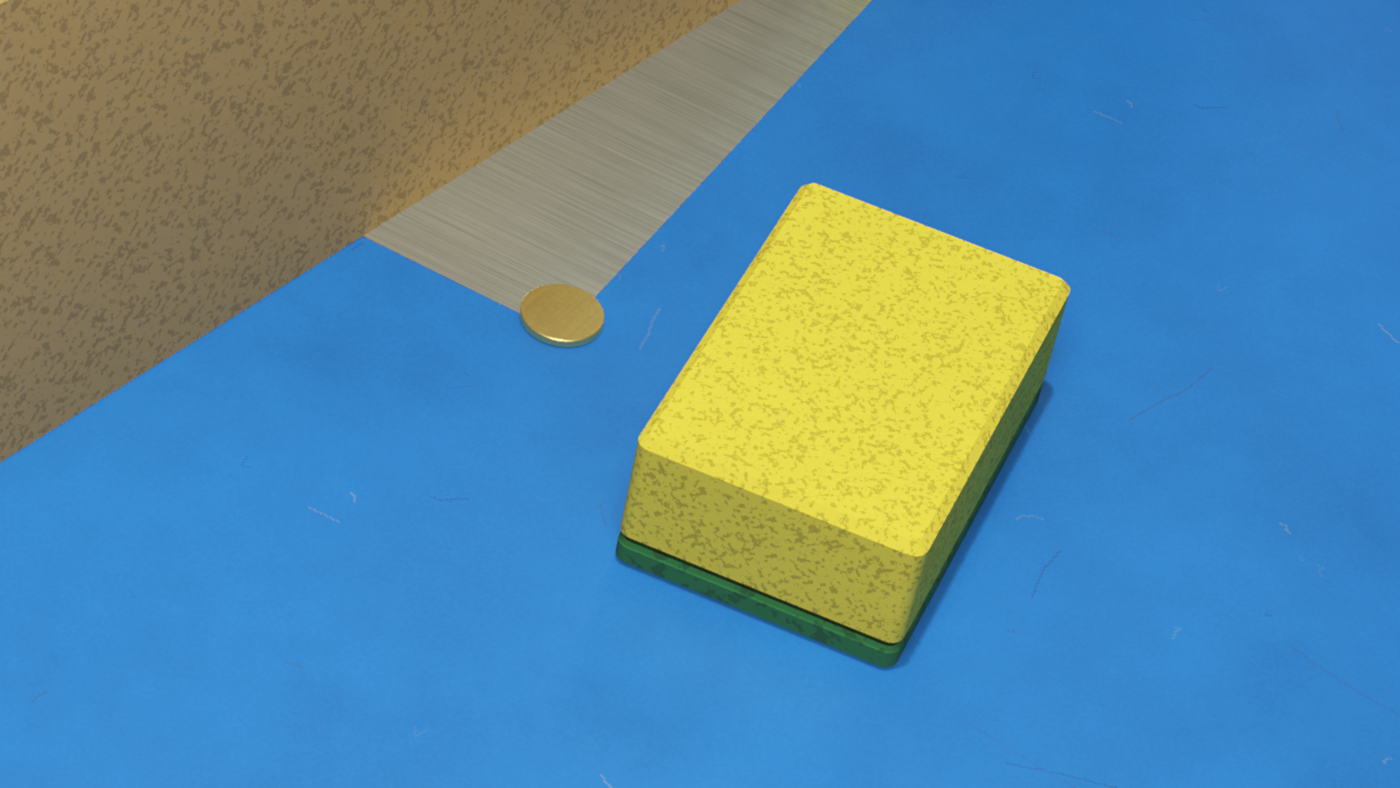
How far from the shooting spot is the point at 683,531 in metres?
0.847

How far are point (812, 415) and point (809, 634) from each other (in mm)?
44

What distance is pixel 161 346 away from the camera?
878 millimetres

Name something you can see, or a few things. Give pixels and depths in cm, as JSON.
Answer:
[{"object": "sponge", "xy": [841, 423], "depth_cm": 84.9}]

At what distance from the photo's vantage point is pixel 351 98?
0.884 meters

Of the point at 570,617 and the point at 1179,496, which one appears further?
the point at 1179,496

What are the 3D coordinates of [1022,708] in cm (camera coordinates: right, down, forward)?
(6.4, 6.2, 84.8)

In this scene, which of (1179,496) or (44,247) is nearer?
(44,247)

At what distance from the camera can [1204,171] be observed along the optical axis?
98.3 centimetres

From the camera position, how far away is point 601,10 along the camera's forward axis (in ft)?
3.117

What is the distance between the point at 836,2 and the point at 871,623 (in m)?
0.215

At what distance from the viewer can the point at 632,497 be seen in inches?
33.35

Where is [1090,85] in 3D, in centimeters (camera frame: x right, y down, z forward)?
(9.1, -7.2, 100.0)

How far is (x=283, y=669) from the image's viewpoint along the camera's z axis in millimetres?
824

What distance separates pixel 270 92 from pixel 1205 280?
0.224 meters

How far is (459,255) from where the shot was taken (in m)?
0.920

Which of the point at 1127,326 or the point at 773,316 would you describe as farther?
the point at 1127,326

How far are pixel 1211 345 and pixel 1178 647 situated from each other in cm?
9.5
